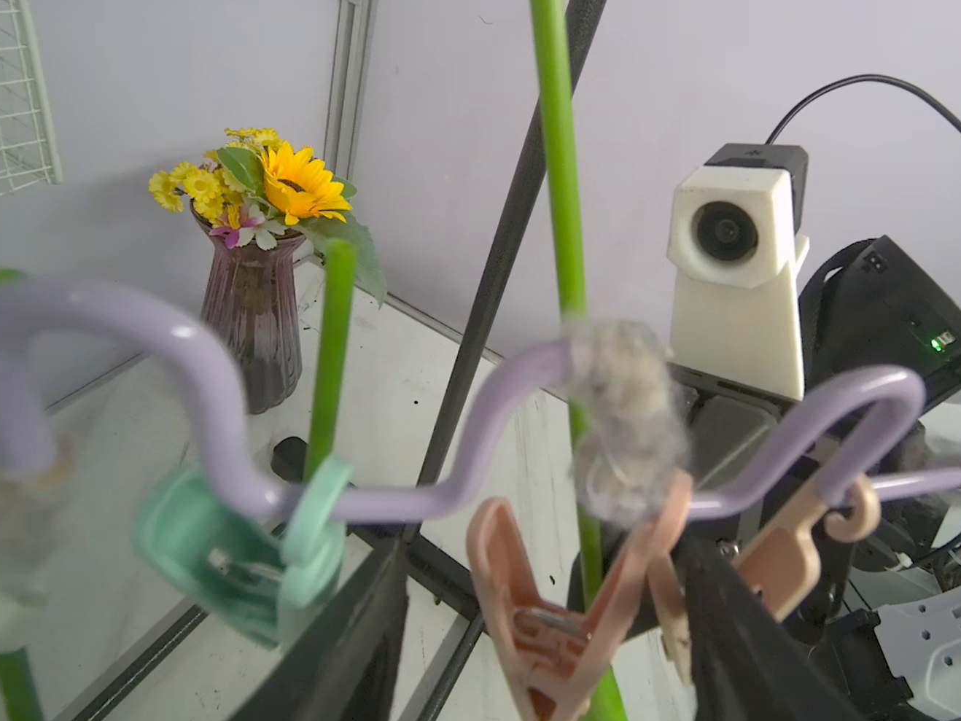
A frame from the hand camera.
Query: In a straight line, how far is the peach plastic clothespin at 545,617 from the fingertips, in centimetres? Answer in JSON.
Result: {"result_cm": 1.3}
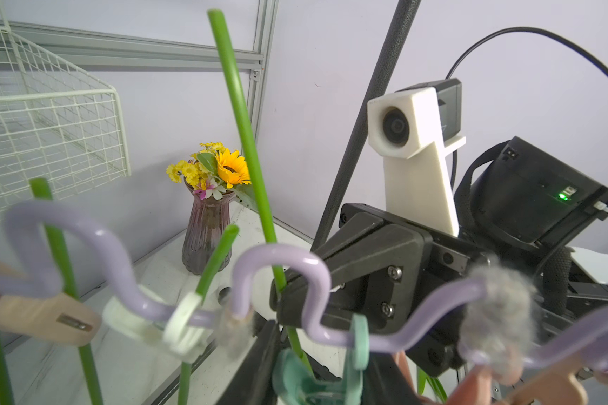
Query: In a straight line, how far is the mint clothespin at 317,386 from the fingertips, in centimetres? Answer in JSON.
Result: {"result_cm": 1.7}
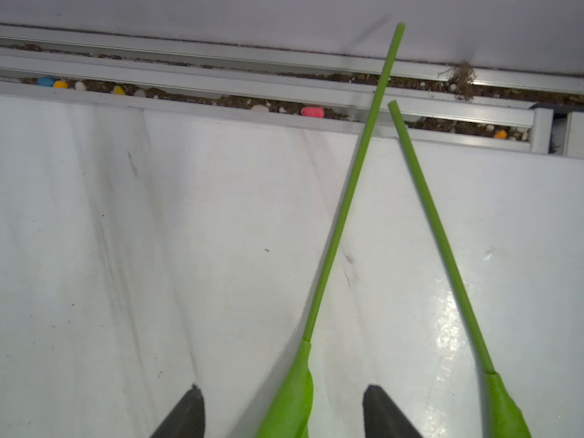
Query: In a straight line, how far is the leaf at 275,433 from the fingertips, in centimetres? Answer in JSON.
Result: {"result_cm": 6.6}
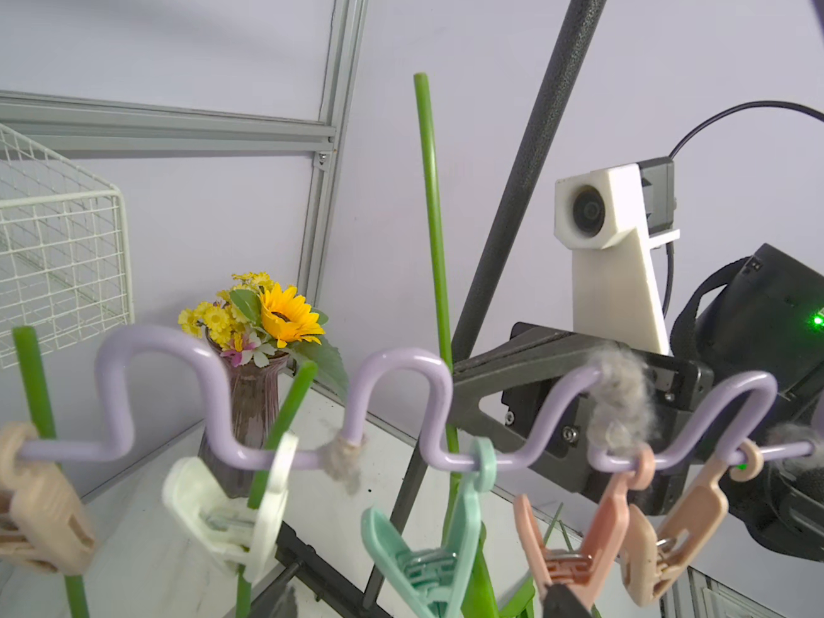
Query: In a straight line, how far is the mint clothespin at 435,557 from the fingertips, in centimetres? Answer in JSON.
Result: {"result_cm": 3.7}
